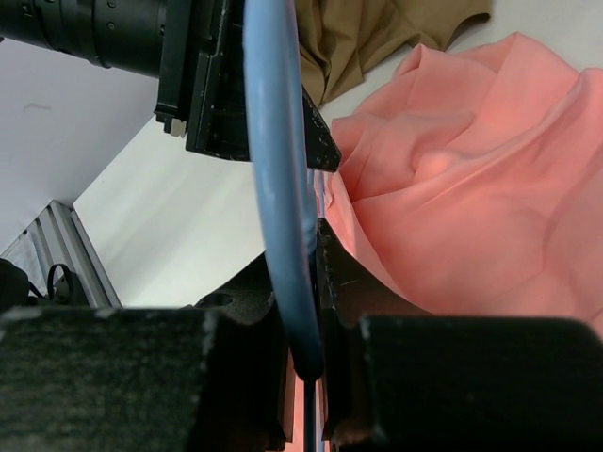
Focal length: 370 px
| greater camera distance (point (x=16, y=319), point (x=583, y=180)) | point (x=583, y=180) |
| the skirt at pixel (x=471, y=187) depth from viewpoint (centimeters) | 29 |
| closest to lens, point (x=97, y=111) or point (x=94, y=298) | point (x=94, y=298) |
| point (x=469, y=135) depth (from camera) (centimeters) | 34 |
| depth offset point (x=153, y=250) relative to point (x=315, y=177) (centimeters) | 27 |
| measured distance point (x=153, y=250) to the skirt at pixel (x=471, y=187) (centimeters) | 40 |
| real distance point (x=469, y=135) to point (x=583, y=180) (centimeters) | 10 |
